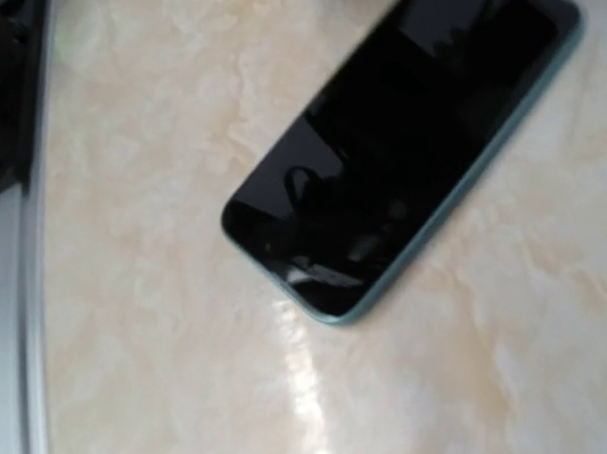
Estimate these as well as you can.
Calculate the distance from the spot at pixel column 252, row 167 to the spot at pixel column 137, row 364. Use inches. Number only. 3.7
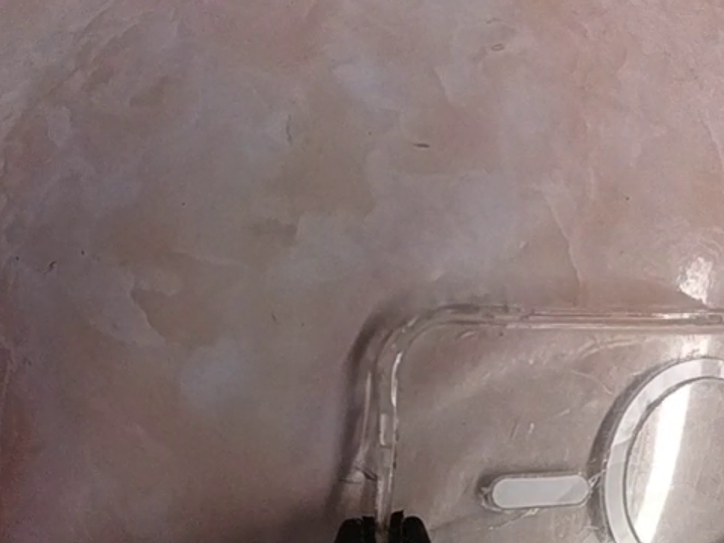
Calculate the distance from the spot at pixel column 451, row 96 to the spot at pixel column 380, row 162. Use inches. Number only. 1.0
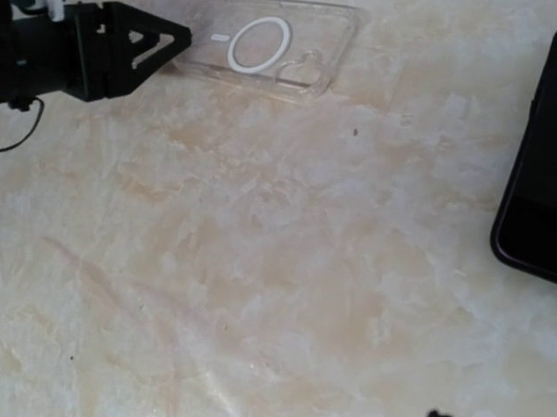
Calculate the distance from the spot at pixel column 277, row 252 to the spot at pixel column 285, row 269. Use inches. Number only. 0.5
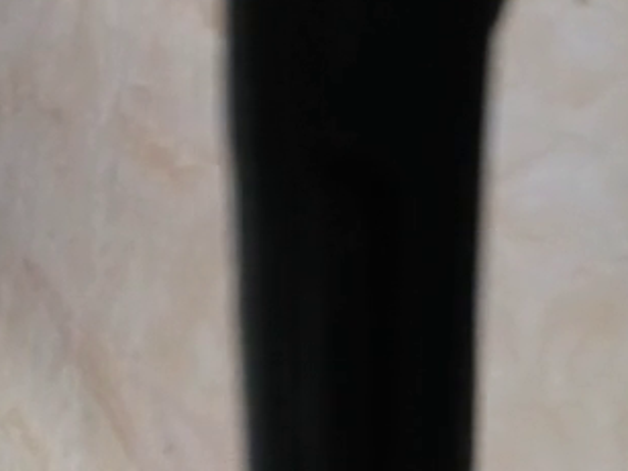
Calculate the distance from the spot at pixel column 160, row 78 to the spot at pixel column 113, row 76. Use inches. Number only. 1.5
